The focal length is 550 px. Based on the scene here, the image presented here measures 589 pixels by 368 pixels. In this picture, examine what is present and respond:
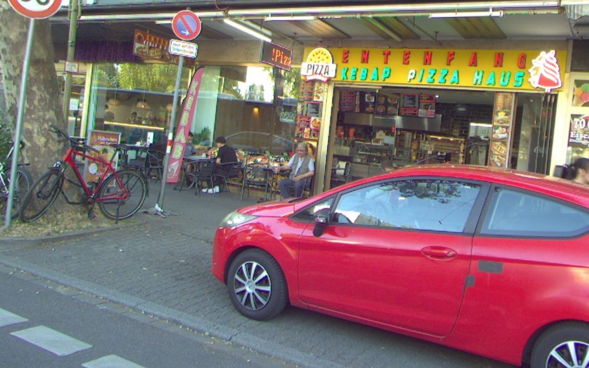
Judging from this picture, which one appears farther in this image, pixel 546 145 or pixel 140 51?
pixel 140 51

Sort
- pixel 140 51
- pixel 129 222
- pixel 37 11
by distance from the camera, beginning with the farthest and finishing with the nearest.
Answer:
pixel 140 51
pixel 129 222
pixel 37 11

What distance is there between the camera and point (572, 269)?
348cm

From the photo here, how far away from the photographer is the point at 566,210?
3.69 meters

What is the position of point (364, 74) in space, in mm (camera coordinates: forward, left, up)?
(10377, -1363, 2042)

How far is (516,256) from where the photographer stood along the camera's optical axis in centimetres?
364

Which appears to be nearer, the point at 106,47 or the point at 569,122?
the point at 569,122

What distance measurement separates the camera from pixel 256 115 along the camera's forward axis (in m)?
14.3

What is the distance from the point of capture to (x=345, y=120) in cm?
1743

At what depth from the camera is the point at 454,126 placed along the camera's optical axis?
50.6ft

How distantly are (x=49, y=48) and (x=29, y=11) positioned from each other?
1.42ft

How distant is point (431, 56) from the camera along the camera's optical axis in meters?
9.70

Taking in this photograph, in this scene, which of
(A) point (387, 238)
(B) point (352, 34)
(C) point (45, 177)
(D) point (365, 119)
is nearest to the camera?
(A) point (387, 238)

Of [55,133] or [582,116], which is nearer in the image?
[55,133]

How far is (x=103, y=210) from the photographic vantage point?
7.32 m

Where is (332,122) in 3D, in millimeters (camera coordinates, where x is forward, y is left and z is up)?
(10990, -773, 1202)

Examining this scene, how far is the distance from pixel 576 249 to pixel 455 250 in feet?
2.51

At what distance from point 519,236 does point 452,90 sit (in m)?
6.38

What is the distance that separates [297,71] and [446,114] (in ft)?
16.9

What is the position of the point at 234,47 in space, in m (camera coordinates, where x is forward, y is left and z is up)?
(12.21, 1.34, 2.97)

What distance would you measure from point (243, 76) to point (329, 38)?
3.44 m

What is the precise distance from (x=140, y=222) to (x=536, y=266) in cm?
559

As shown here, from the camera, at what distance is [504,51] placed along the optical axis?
9076 mm
